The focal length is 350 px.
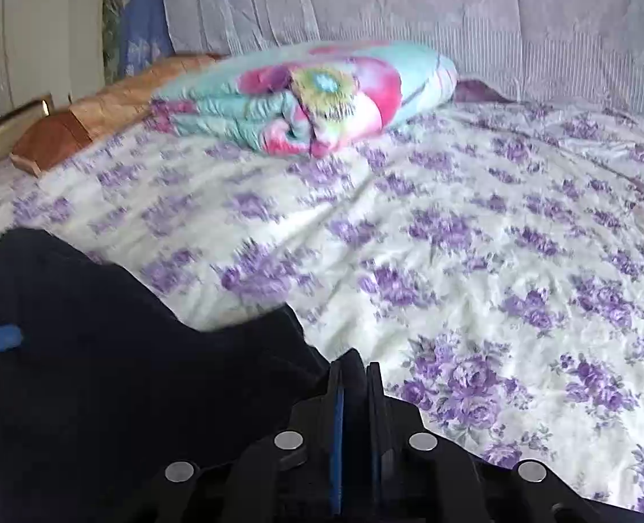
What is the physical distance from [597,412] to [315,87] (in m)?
0.412

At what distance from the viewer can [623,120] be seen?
1.269 feet

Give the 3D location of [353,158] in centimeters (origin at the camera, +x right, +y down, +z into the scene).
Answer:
(3.6, -12.6, 41.8)

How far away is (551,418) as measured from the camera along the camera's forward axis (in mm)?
156

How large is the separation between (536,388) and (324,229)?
0.701 feet

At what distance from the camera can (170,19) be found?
2.820 feet

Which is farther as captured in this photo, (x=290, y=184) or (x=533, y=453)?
(x=290, y=184)

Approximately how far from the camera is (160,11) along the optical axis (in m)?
0.949

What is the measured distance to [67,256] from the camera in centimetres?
21.9

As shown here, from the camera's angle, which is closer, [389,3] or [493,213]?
[493,213]

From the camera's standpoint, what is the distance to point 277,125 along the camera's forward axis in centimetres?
41.4

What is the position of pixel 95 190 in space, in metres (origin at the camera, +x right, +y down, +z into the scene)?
(-0.308, -0.099, 0.401)

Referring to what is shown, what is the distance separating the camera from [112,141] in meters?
0.529

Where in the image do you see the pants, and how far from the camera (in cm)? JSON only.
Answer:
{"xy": [95, 381], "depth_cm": 14.9}

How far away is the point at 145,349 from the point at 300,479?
0.143m

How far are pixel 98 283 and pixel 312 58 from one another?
0.434m

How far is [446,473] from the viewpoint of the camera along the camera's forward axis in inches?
2.36
